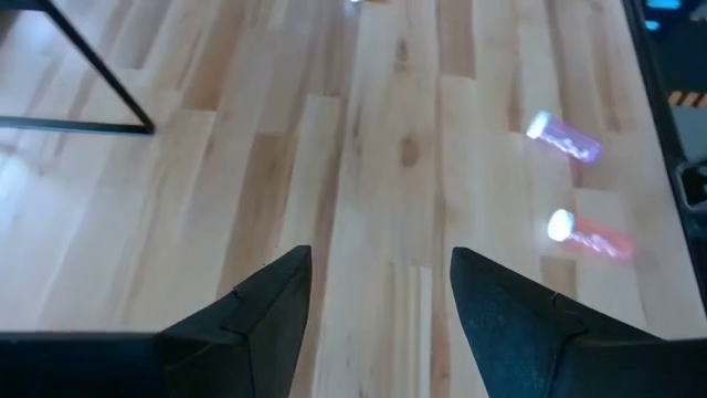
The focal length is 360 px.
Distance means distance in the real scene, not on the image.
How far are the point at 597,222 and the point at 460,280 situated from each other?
0.294m

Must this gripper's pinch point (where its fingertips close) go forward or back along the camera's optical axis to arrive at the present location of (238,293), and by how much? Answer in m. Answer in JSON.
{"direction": "back", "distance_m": 0.037}

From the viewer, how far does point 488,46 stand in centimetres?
39.8

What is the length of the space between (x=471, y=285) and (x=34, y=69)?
491 mm

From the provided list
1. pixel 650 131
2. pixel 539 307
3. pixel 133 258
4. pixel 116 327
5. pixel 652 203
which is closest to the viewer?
pixel 539 307

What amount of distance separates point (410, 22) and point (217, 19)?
222mm

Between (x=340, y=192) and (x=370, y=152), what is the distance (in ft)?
0.168

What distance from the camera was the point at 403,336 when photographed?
11.22 inches

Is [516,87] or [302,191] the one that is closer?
[302,191]

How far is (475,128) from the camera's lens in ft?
1.174

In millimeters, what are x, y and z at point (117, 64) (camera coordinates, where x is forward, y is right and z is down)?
(379, -255, -147)

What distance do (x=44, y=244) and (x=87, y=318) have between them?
0.263 feet

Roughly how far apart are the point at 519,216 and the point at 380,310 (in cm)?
15.3

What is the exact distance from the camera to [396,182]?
334 mm

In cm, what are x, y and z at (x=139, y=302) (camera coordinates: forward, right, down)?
(29.0, -17.6, 8.2)

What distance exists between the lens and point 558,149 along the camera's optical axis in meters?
0.350

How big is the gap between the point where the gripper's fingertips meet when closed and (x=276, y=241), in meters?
0.217

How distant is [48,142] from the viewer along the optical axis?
0.341 meters

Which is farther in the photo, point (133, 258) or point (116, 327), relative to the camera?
point (133, 258)

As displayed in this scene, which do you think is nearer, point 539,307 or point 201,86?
point 539,307

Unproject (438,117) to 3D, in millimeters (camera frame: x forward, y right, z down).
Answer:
(361, 83, -85)

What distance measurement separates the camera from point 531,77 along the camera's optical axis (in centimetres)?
38.3

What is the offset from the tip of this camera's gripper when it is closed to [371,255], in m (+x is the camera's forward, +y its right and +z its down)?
(0.199, 0.004, 0.027)

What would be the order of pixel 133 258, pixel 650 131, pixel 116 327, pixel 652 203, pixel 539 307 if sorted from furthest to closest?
pixel 650 131, pixel 652 203, pixel 133 258, pixel 116 327, pixel 539 307

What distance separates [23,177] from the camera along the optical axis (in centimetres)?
32.6

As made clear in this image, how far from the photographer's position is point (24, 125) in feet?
1.140

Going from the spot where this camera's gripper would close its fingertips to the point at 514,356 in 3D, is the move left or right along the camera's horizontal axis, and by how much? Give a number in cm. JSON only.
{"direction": "right", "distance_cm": 2.3}
